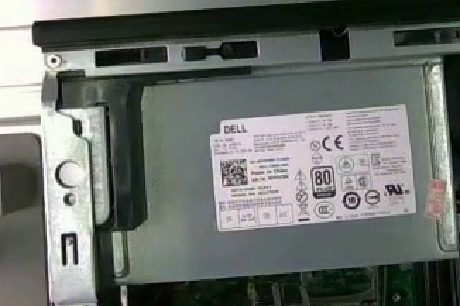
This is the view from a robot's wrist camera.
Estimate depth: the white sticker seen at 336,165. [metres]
About 0.216 m.

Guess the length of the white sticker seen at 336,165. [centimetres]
About 7.6 cm.

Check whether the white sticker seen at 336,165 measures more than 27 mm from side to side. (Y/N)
Y.

